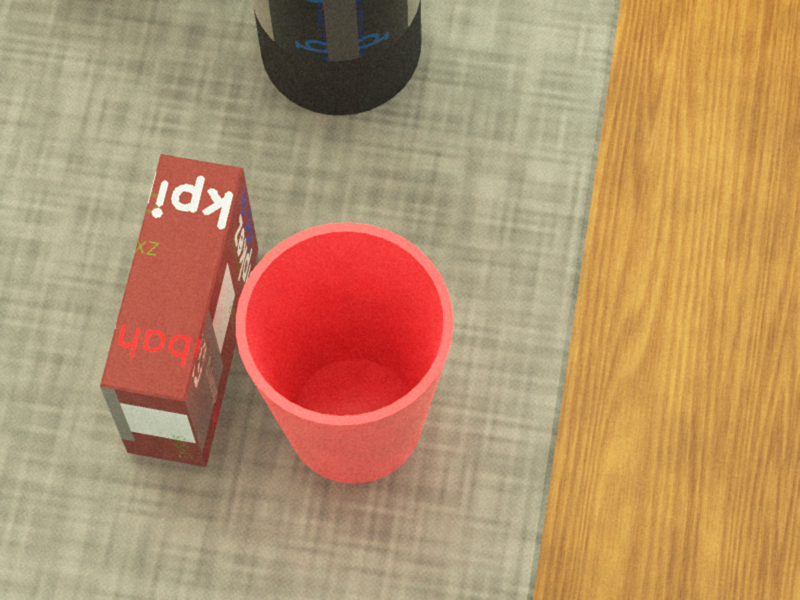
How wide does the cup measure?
approximately 6.6 centimetres
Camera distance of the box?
approximately 70.9 centimetres
